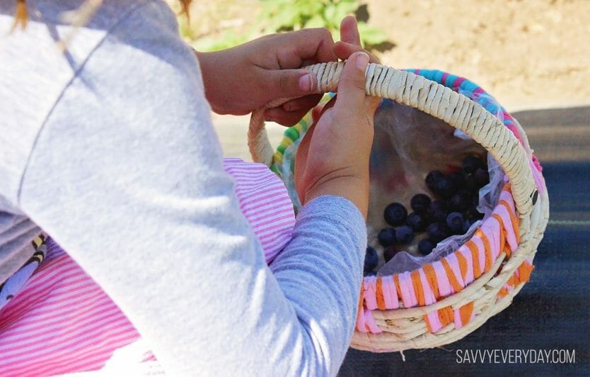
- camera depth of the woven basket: 0.642 metres
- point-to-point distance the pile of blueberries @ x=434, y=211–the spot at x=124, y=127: 0.425 metres
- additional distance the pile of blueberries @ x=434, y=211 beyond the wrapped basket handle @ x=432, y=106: 0.205 metres
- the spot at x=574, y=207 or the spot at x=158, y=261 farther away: the spot at x=574, y=207
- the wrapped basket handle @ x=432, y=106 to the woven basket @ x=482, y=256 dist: 0.107 metres
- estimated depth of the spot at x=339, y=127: 0.580 metres
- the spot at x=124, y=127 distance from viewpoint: 0.434 metres
